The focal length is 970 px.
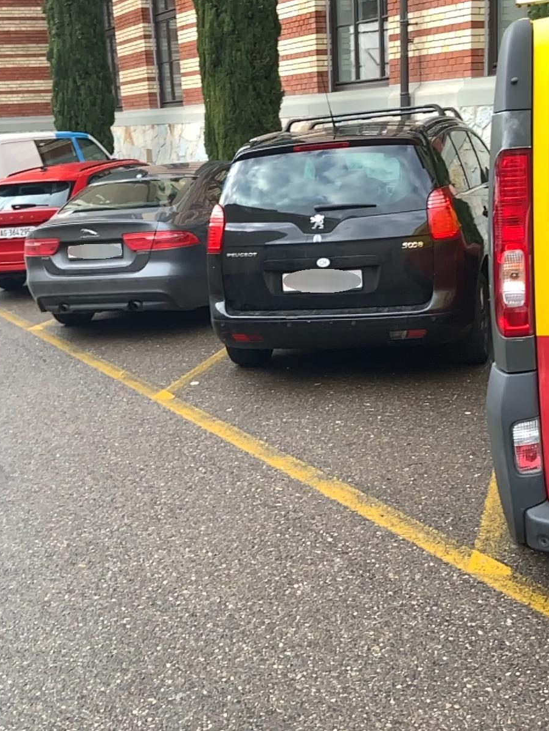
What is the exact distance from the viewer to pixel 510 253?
116 inches

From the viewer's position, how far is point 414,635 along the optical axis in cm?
307

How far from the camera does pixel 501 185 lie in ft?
9.58

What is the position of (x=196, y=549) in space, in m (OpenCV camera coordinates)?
(-0.31, 0.73, 3.85)

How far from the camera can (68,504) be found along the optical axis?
14.3 feet

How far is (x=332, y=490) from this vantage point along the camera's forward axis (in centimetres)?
433

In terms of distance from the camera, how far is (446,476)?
14.4 feet

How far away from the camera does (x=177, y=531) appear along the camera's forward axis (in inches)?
159

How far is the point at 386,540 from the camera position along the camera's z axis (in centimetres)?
379

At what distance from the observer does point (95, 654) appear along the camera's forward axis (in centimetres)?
313
